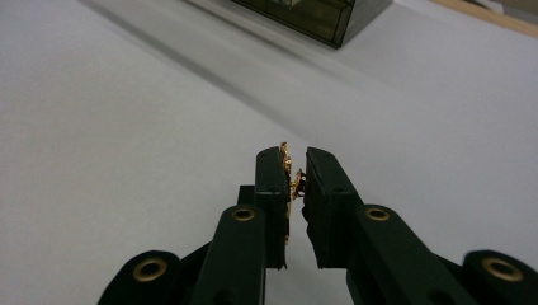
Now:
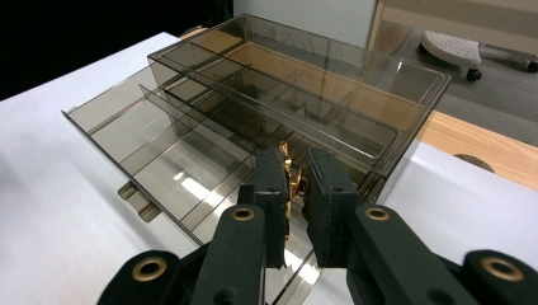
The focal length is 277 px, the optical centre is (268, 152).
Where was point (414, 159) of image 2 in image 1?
[396, 1]
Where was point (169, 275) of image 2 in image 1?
on the gripper
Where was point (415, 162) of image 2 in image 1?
[398, 3]
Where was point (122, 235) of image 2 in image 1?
[105, 27]
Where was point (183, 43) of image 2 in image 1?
out of view
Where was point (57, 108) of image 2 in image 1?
out of view
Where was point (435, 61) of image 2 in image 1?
hidden
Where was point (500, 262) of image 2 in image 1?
on the gripper
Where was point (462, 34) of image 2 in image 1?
out of view
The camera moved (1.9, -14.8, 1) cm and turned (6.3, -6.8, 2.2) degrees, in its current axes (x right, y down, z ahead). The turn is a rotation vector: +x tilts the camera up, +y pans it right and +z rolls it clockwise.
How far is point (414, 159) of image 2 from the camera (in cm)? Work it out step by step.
In image 1: (396, 1)
Lens distortion: small
Without the rotation = (396, 1) rotated by (-6.3, 6.8, -2.2) degrees = (424, 25)
Parallax in y = 25 - 159 = -134 px
Pixels from centre = 25 - 152 = -127 px
Depth = (focal length * move down - pixels from centre * move ahead) / parallax = (277 * (-14.8) - (-127) * 1) / (-134) = (-4099.6 - (-127)) / (-134) = -3972.6 / (-134) = 29.6 cm
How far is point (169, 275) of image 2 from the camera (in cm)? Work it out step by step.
In image 1: it moves with the camera, so can't triangulate
Depth by eye ~ 5.4 cm
